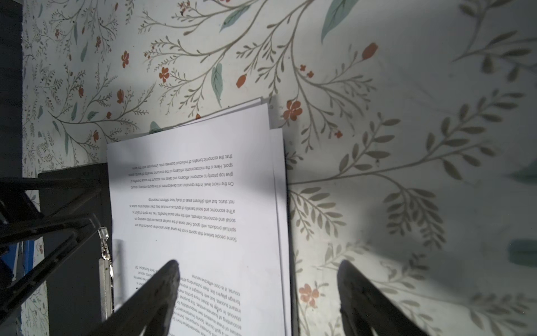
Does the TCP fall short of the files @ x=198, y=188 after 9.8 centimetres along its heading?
No
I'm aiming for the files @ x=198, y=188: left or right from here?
Left
